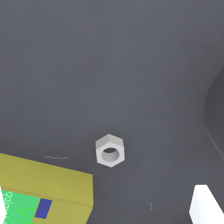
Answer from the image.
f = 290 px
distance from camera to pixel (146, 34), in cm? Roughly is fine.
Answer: I'd say 11 cm.
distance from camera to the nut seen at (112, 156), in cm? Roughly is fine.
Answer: I'd say 14 cm.
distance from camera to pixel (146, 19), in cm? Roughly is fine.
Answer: I'd say 11 cm.
